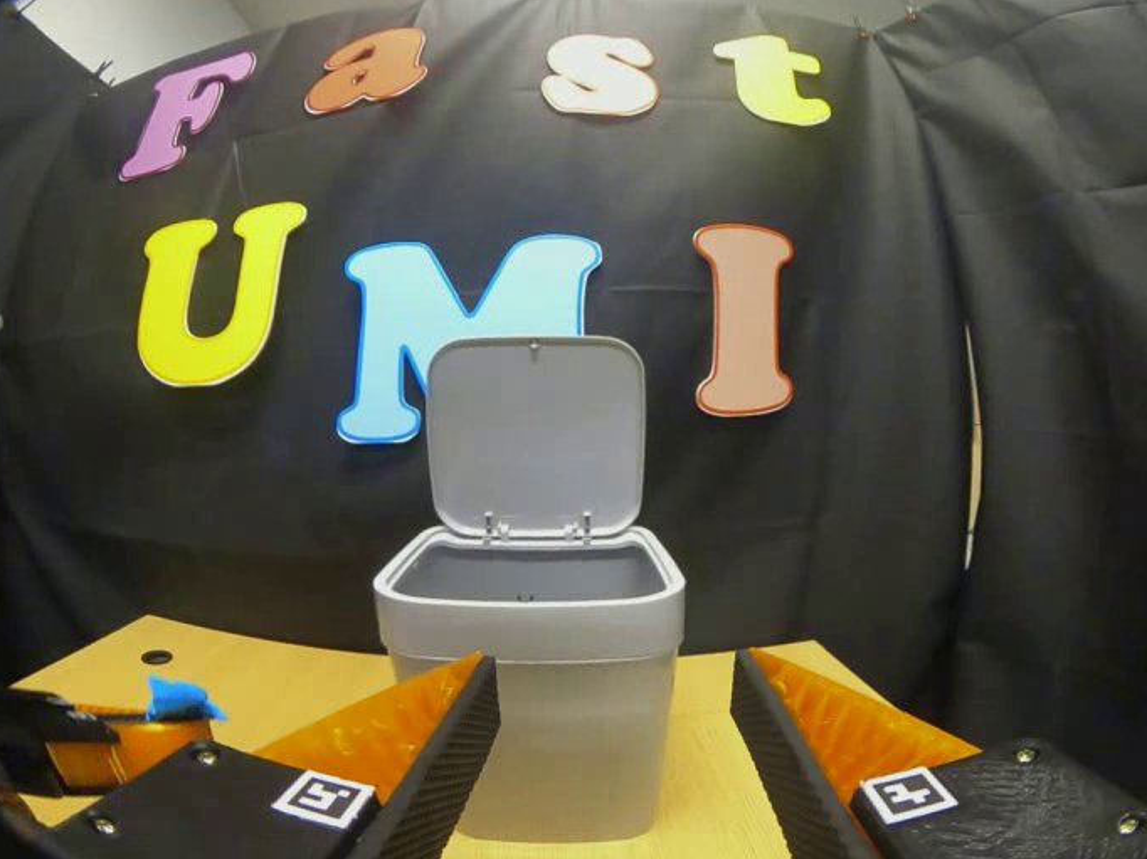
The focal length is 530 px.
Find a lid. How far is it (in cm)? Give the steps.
Position in the image: (537, 397)
Endpoints: (428, 437), (643, 437)
Apparent size = 643 - 428 = 215 px
Real size: about 19.1 cm
Distance = focal length * real size / apparent size = 530 * 19.1 / 215 = 47.1 cm
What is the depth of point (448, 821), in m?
0.084
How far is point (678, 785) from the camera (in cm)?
39.6
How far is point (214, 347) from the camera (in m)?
0.588
